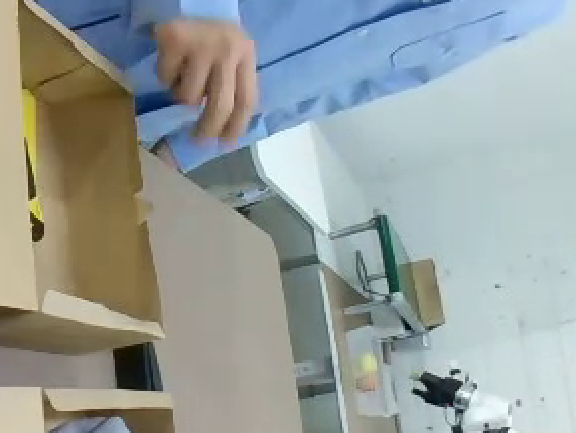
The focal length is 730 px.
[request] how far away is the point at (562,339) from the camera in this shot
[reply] Around 3.743 m
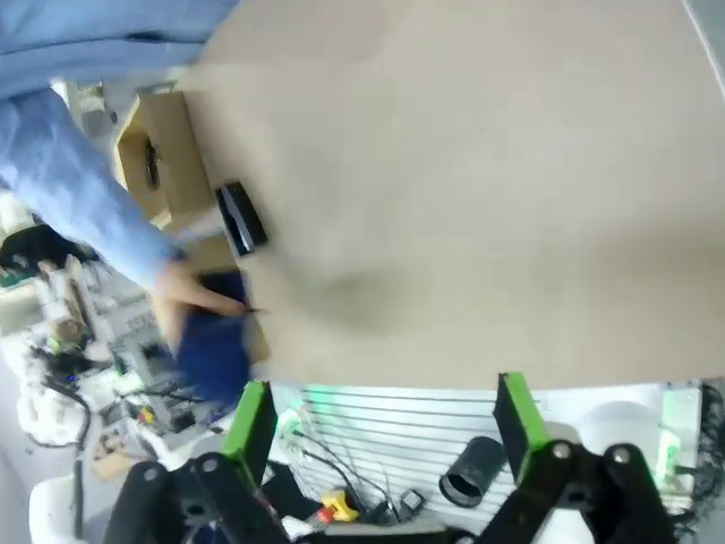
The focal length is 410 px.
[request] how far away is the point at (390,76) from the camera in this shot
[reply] Around 0.381 m
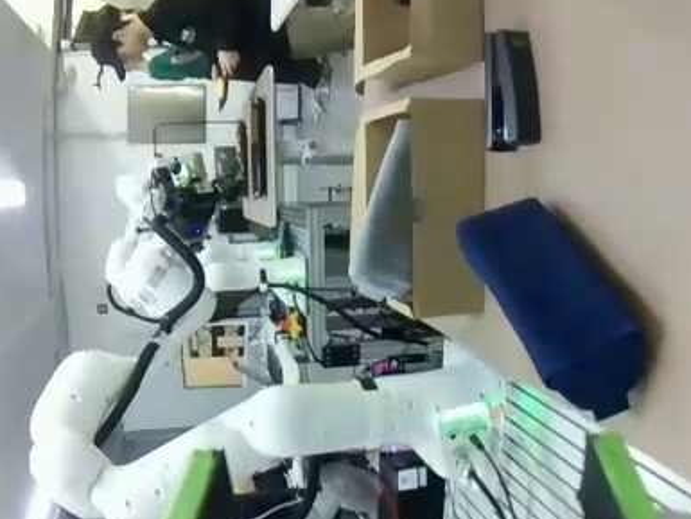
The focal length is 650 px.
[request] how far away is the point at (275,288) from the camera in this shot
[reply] Around 2.585 m
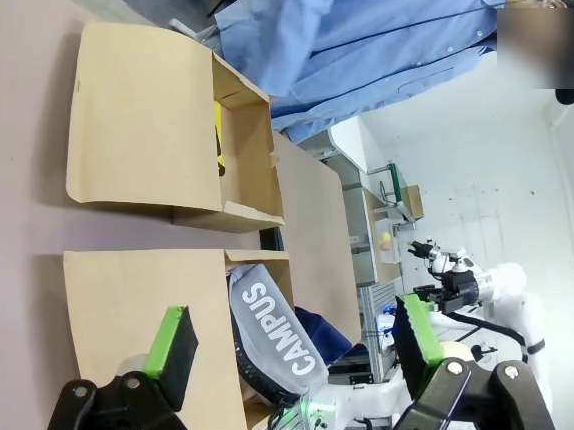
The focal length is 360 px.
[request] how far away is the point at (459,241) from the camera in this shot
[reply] Around 3.584 m
